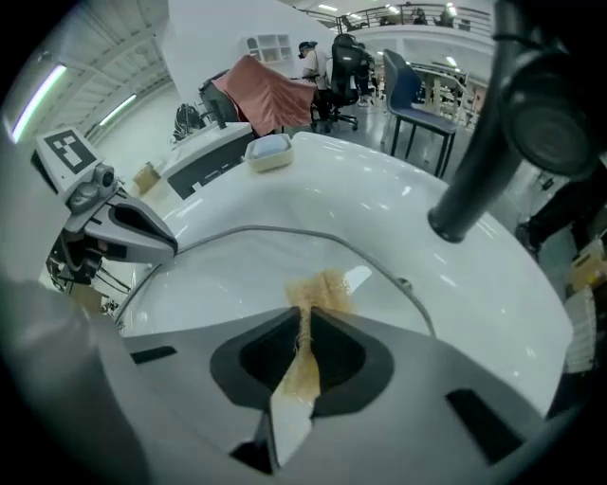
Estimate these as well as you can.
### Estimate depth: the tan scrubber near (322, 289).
approx. 12cm

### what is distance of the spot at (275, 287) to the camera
approx. 19cm

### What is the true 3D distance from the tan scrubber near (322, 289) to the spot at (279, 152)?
approx. 19cm

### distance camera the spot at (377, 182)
approx. 15cm

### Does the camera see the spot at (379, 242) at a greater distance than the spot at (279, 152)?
no

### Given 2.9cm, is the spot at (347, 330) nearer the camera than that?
no

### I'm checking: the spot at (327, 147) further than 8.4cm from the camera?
yes

